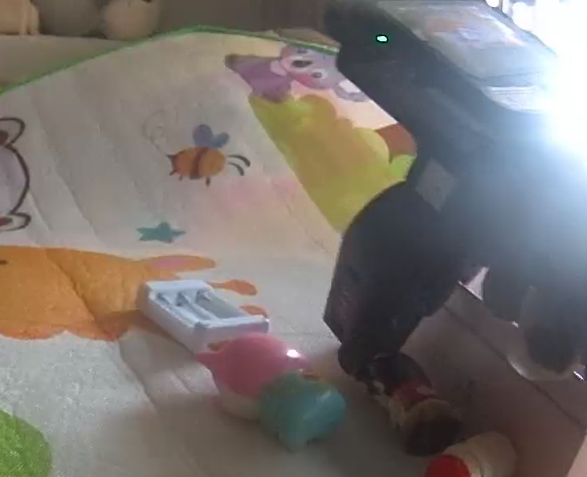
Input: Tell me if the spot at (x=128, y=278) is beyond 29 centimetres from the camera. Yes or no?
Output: yes
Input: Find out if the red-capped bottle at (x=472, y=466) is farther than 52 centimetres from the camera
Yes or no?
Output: no
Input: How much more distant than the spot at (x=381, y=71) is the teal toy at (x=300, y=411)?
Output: 6.3 centimetres
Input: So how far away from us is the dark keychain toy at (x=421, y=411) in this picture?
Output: 27.2 centimetres
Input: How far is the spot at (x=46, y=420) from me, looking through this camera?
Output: 23.4 centimetres
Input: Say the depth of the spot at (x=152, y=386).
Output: 28.4 centimetres
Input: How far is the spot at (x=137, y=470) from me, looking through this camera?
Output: 21.8 centimetres
